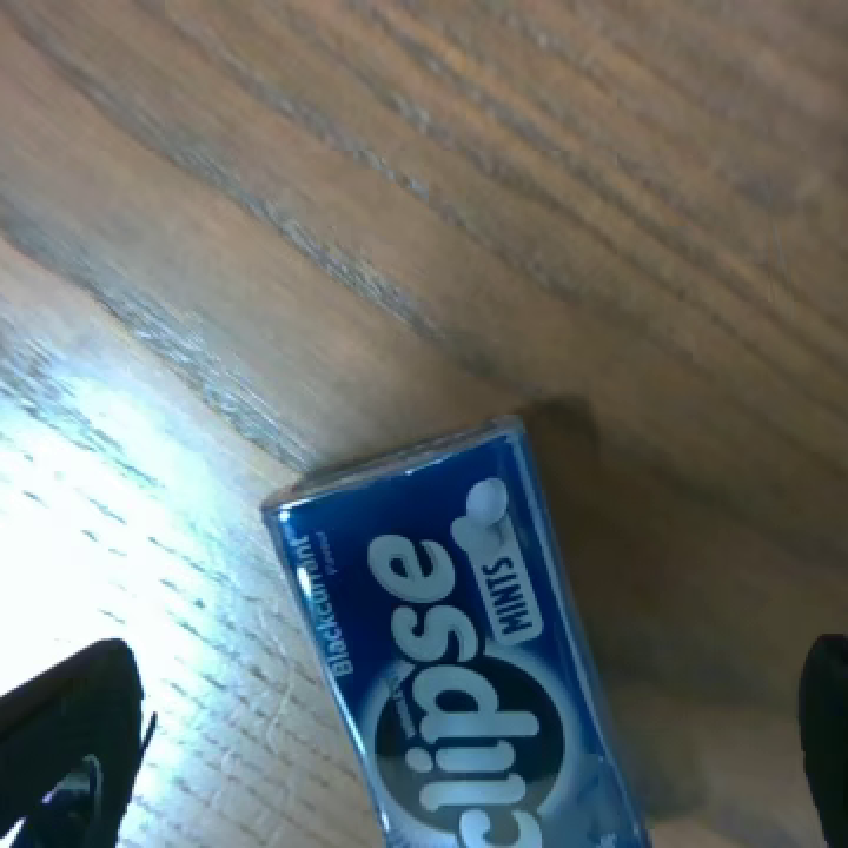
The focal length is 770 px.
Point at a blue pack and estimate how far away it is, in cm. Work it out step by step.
Position in the image: (411, 533)
Edges: (341, 703), (578, 631)
Size in the image = sqrt((578 - 341)^2 + (703 - 631)^2) = 248 px
True size ≈ 3.5 cm
Depth = focal length * true size / size in the image = 770 * 3.5 / 248 = 10.9 cm
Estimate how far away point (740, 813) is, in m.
0.134
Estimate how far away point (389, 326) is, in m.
0.127
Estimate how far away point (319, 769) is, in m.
0.134
